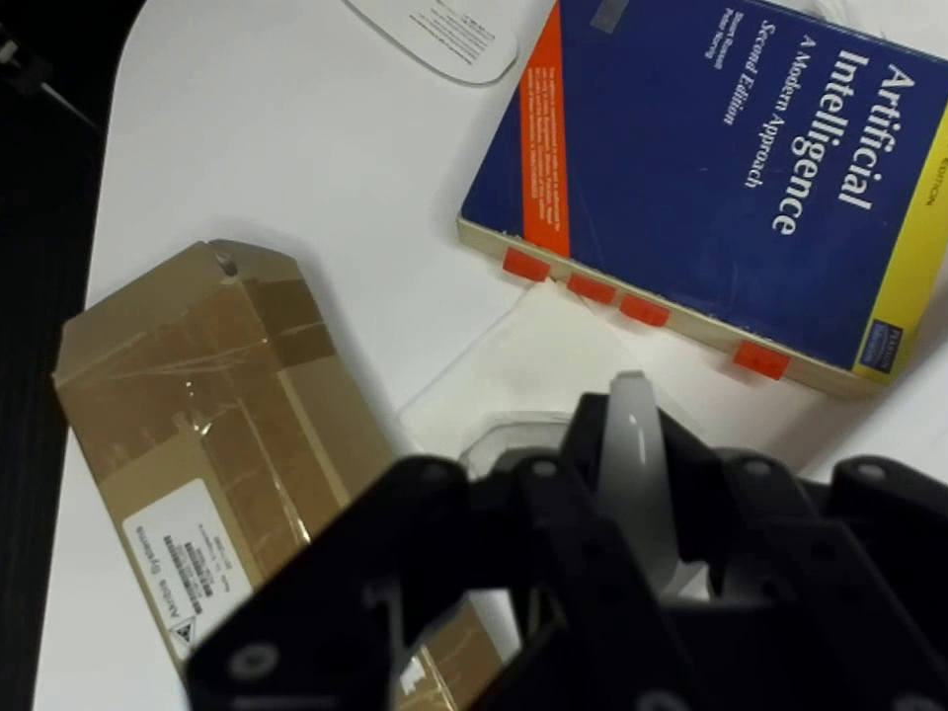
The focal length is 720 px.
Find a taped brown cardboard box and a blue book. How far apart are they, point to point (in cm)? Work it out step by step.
Taped brown cardboard box: at (222, 421), depth ≈ 36.2 cm
Blue book: at (723, 179), depth ≈ 38.6 cm
Gap across the image ≈ 28.7 cm
Depth gap = 38.6 - 36.2 = 2.4 cm
Total distance = √(gap across the image² + depth gap²) = √(28.7² + 2.4²) = 28.8 cm
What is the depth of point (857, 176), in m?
0.380
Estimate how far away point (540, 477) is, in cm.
12.1
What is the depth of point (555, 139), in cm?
39.5
